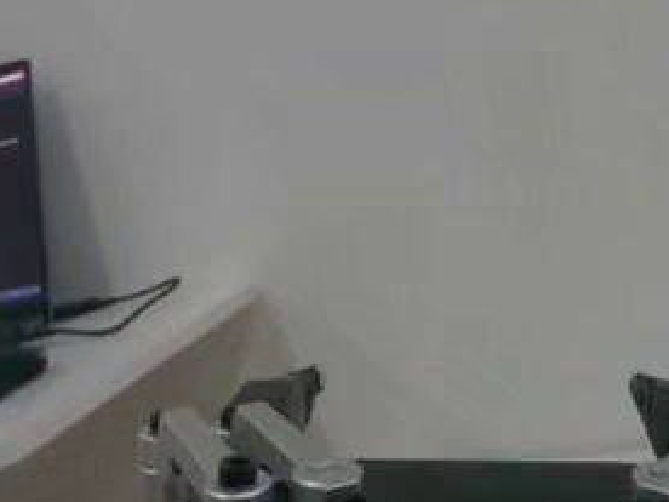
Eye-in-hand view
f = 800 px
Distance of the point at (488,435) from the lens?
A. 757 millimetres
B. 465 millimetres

A.

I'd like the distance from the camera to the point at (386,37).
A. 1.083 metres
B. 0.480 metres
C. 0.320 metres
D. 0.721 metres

D.

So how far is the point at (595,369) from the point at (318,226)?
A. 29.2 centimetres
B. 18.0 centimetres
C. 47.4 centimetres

A.

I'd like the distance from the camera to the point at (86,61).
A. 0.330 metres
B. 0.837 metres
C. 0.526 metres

B.

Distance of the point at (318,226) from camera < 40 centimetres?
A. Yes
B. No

B.

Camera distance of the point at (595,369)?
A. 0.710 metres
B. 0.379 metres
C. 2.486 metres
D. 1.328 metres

A.

